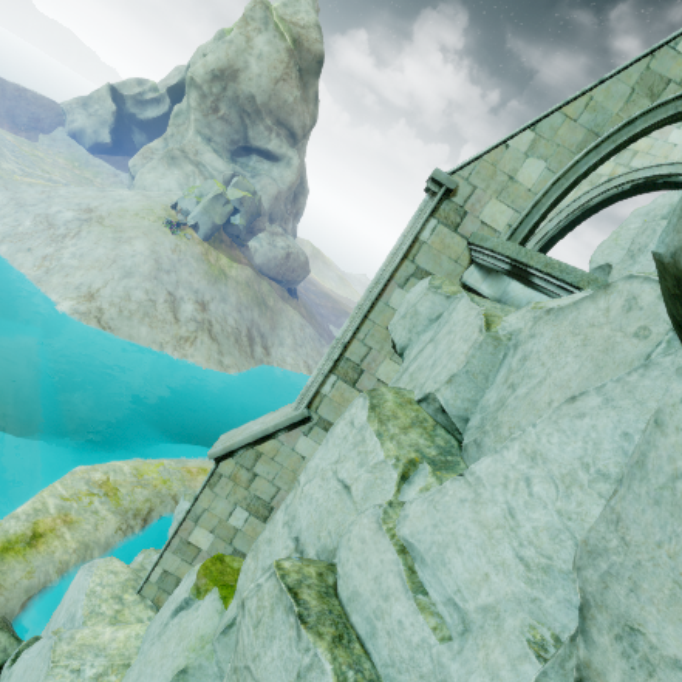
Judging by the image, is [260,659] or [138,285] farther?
[138,285]

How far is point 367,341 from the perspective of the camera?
351 inches

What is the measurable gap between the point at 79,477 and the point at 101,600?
10.9m

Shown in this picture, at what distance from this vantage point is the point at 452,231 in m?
8.39

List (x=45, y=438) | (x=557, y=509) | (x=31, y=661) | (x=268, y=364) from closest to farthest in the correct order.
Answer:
(x=557, y=509) < (x=31, y=661) < (x=45, y=438) < (x=268, y=364)

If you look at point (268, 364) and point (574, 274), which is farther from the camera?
point (268, 364)

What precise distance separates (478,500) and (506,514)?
16cm

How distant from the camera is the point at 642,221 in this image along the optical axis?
19716 mm

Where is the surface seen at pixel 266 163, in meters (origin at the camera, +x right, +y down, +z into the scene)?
(-7.59, -18.26, 49.57)

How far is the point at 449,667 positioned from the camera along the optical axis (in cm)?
225

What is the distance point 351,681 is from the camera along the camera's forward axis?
241 centimetres

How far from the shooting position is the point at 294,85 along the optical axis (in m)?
48.7

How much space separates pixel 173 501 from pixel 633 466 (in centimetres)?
2245

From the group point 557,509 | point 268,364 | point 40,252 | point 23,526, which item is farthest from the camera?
point 268,364

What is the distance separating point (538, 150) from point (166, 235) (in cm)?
3397

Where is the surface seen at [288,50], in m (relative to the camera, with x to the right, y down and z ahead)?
(-5.21, -28.79, 47.48)

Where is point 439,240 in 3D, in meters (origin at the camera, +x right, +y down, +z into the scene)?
(1.70, -1.75, 8.44)

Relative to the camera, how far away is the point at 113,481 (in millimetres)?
20120

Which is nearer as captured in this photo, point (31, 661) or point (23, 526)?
point (31, 661)

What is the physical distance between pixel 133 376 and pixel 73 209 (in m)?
14.4

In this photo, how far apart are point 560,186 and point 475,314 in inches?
170

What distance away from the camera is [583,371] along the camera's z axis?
3333 mm

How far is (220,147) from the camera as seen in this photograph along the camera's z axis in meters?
47.4
